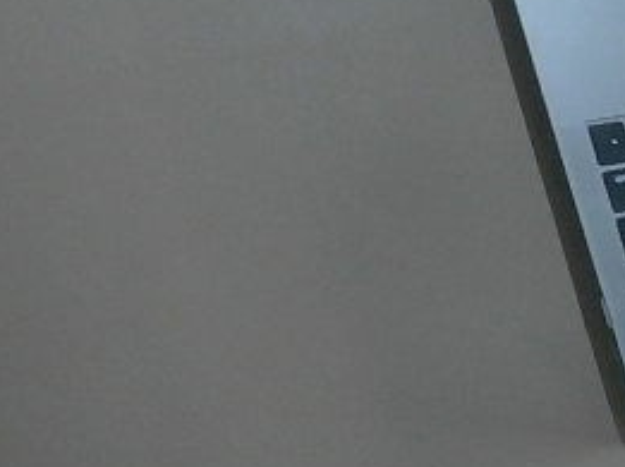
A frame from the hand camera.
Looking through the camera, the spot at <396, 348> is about 36.9 centimeters away.
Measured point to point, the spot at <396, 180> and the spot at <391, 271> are 3.3 centimeters apart.
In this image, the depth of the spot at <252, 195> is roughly 36.7 centimeters.
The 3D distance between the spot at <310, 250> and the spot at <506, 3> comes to 13.2 centimeters.
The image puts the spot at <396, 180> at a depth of 38.7 centimeters.
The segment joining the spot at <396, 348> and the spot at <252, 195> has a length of 6.9 centimeters.
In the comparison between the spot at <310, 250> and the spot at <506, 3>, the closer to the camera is the spot at <310, 250>.
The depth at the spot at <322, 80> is 38.8 centimeters.
